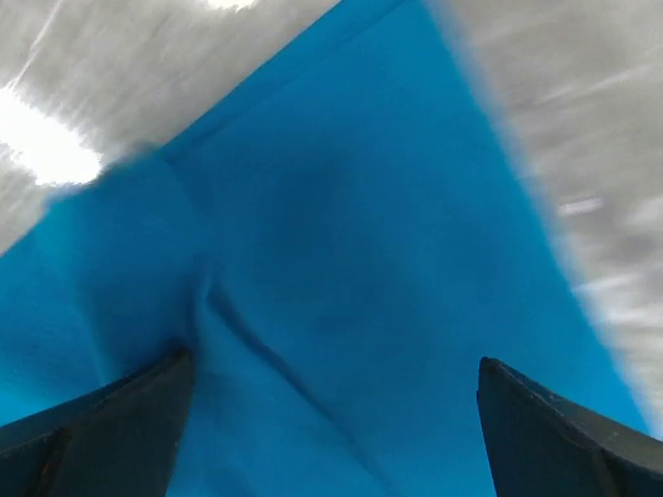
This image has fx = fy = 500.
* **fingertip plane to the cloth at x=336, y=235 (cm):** 2.9
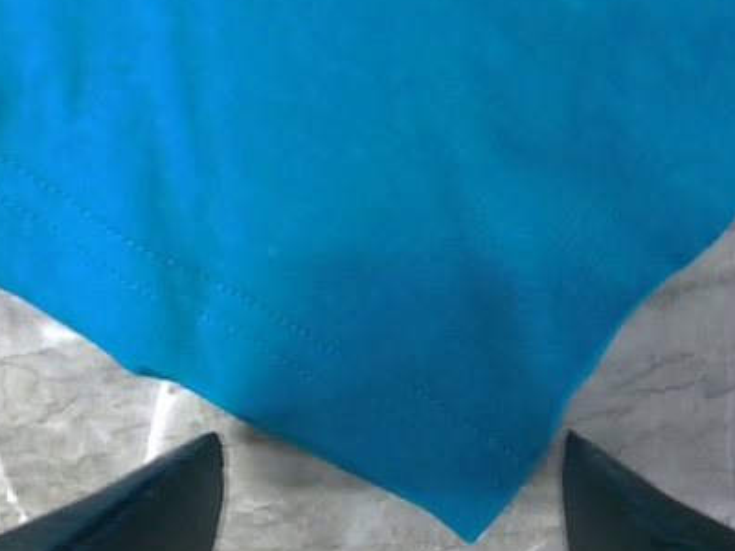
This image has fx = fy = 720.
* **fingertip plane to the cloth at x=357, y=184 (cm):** 2.8
